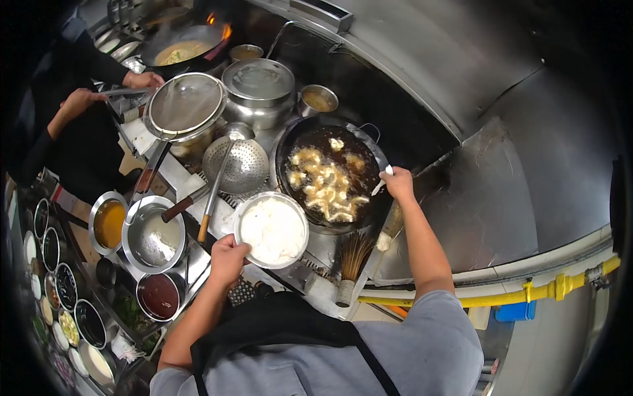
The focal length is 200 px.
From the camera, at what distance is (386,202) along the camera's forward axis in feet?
2.55

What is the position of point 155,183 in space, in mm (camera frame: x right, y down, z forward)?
(-1058, -146, 1011)

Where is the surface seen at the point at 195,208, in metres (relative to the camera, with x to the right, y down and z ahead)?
(-0.384, 0.009, 0.558)

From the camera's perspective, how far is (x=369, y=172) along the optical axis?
752 millimetres

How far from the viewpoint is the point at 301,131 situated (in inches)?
27.11

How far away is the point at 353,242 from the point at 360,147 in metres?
0.37

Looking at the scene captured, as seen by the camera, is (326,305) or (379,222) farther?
(379,222)

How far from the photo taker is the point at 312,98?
2.795ft

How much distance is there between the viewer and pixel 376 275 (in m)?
0.70

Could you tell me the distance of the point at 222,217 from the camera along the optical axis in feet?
1.87

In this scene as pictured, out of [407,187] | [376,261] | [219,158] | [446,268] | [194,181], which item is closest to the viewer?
[446,268]

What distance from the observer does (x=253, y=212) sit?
427 mm

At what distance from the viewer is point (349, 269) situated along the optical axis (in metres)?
0.67

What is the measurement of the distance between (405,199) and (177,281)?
35.66 inches

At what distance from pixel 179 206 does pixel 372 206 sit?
2.073ft

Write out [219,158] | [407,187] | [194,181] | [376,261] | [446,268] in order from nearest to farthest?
[446,268] < [407,187] < [194,181] < [219,158] < [376,261]

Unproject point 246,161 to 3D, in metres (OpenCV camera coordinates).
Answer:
(-0.261, -0.163, 0.711)

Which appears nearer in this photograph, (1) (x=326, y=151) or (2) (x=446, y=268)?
(2) (x=446, y=268)

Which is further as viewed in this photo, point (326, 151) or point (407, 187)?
point (326, 151)

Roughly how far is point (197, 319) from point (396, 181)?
0.54 m

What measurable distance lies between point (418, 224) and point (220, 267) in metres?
0.42

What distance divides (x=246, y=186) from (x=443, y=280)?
0.64 m

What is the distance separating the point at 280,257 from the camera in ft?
1.36
